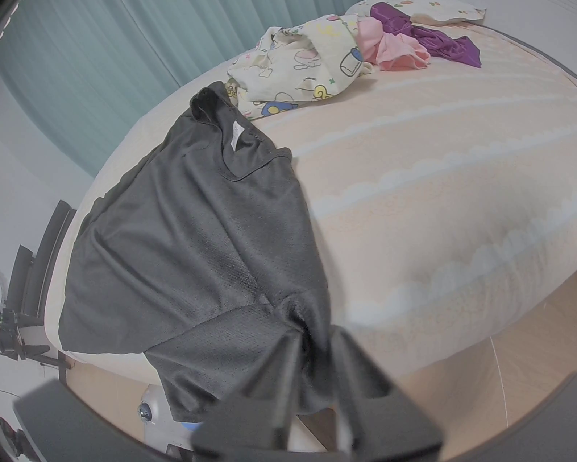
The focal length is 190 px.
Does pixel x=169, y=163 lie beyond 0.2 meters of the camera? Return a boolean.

True

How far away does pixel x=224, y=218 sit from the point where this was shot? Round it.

0.19 meters

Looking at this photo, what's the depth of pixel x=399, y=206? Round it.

0.11 meters

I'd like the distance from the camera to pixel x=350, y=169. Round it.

0.14 meters

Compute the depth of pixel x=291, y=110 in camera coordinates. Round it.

0.23 meters

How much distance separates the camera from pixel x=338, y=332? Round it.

0.10 meters

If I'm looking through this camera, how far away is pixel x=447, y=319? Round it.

0.07 meters

